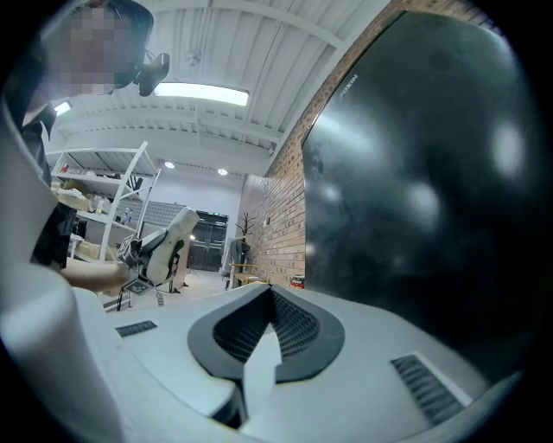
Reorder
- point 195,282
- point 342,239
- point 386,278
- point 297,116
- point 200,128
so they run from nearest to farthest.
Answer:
point 386,278, point 342,239, point 297,116, point 200,128, point 195,282

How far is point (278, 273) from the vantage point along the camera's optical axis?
1221 millimetres

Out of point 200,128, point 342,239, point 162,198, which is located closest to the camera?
point 342,239

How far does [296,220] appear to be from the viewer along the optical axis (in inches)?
42.40

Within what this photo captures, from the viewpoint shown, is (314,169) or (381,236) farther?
(314,169)

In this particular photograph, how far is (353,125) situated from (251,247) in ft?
8.284

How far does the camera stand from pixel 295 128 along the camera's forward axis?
139.8cm

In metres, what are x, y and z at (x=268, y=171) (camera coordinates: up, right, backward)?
(0.872, -0.152, -2.244)

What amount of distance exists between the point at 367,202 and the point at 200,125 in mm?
2542

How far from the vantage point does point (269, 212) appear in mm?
1803

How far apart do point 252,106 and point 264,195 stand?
1408 millimetres

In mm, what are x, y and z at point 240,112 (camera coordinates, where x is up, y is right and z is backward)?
(1651, -554, -1632)

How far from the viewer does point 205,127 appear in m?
1.838

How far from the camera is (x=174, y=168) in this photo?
4.630 metres

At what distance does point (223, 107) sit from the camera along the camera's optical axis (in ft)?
4.987

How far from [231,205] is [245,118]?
4.054 meters

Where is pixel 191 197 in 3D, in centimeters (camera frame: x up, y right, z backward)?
(94.9, -353.8, -481.3)

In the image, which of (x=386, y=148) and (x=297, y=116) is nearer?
(x=386, y=148)

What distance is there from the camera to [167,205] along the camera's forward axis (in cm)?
228.0

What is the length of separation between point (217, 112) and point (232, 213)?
4143mm

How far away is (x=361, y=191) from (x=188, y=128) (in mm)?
2886

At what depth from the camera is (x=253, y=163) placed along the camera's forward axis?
2.210 m

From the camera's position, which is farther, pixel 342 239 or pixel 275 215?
pixel 275 215
